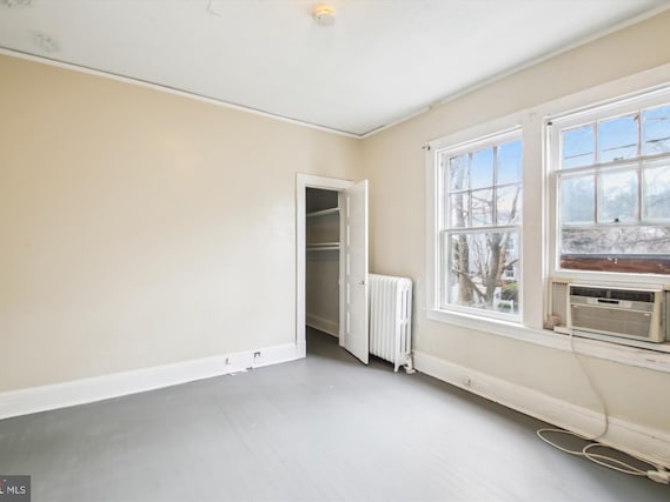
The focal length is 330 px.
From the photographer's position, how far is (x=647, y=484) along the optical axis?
1.85 meters

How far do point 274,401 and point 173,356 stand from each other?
110 cm

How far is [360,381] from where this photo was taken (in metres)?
3.21

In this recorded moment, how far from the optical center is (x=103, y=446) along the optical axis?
2077 mm

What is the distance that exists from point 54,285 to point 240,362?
69.6 inches

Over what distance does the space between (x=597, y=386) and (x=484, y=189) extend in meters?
1.75

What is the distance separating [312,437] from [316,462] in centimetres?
26

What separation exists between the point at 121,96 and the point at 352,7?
2.15 metres

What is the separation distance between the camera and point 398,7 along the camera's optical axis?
2.01m

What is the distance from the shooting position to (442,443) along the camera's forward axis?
2.18 m

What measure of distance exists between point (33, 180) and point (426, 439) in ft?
11.5

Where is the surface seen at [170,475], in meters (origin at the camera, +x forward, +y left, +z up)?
(1.83, 0.94, -1.28)

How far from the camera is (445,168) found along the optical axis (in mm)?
3409

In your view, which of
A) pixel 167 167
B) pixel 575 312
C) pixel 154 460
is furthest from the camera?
pixel 167 167

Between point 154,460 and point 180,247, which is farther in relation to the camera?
point 180,247

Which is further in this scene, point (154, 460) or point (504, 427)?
point (504, 427)

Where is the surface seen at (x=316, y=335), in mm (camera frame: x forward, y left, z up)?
(4928, 293, -1275)

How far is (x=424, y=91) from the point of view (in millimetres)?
3105

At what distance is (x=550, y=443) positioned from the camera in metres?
2.20

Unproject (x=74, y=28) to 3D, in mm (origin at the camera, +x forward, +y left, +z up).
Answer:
(2183, 1779, 1520)

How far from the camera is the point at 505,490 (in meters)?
1.77

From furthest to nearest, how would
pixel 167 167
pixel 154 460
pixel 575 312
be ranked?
pixel 167 167, pixel 575 312, pixel 154 460
